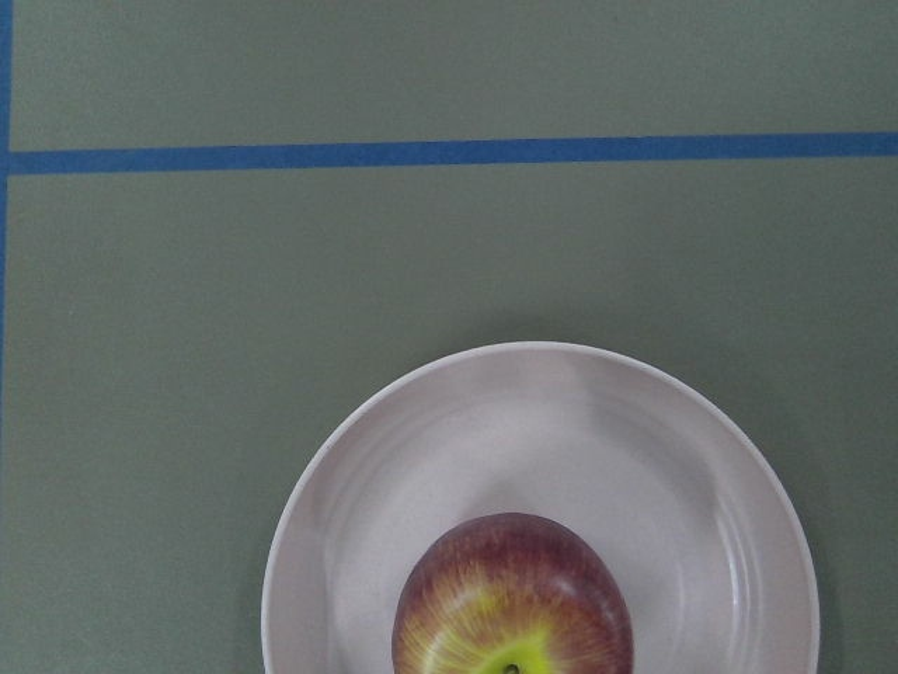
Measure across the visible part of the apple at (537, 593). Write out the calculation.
Physical span ≈ 6.8 cm
Edge pixels: (401, 593), (620, 593)
Apparent span = 620 - 401 = 219 px
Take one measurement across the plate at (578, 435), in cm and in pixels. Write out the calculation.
Physical span ≈ 18.4 cm
Edge pixels: (285, 508), (793, 508)
Apparent span = 793 - 285 = 508 px
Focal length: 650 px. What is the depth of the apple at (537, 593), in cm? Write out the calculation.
Depth = focal length × physical span / apparent span = 650 × 6.8 / 219 = 20.2 cm
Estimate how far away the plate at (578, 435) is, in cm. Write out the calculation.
Depth = focal length × physical span / apparent span = 650 × 18.4 / 508 = 23.5 cm
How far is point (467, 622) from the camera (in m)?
0.189
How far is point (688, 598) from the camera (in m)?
0.252
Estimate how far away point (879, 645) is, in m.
0.256
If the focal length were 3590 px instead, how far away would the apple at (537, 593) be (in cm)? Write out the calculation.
Depth = focal length × physical span / apparent span = 3590 × 6.8 / 219 = 111.5 cm
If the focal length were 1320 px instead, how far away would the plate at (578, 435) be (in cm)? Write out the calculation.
Depth = focal length × physical span / apparent span = 1320 × 18.4 / 508 = 47.8 cm
